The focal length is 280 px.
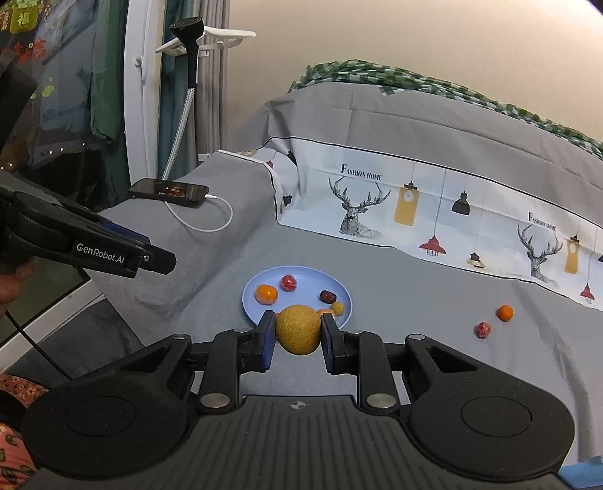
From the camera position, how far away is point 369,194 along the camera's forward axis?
82.3 centimetres

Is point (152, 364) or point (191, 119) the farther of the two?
point (191, 119)

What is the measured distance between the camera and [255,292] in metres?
0.52

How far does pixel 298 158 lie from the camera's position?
0.84 m

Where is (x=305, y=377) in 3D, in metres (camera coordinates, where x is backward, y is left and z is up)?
(-0.386, -0.008, -0.182)

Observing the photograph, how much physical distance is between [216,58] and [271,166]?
680 millimetres

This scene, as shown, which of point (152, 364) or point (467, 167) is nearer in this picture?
point (152, 364)

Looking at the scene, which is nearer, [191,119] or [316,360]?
[316,360]

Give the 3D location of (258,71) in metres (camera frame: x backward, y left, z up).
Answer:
(-1.001, 0.174, 0.768)

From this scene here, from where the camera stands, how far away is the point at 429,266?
2.204ft

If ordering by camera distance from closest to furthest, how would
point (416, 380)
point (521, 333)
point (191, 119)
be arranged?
point (416, 380) < point (521, 333) < point (191, 119)

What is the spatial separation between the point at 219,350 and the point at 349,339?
49 millimetres

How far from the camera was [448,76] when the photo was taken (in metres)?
0.74

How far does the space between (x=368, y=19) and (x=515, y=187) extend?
77.9 centimetres

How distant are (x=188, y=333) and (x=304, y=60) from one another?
1024 mm

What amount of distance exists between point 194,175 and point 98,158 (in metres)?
1.25

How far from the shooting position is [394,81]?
0.75 m

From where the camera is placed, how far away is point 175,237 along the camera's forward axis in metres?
0.46

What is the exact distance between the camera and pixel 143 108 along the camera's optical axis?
982 millimetres

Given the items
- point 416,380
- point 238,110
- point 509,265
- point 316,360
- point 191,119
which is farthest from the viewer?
point 238,110

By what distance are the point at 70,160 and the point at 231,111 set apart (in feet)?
3.35

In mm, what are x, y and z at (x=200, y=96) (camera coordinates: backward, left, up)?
(-862, 360, 566)

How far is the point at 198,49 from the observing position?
2.401 ft
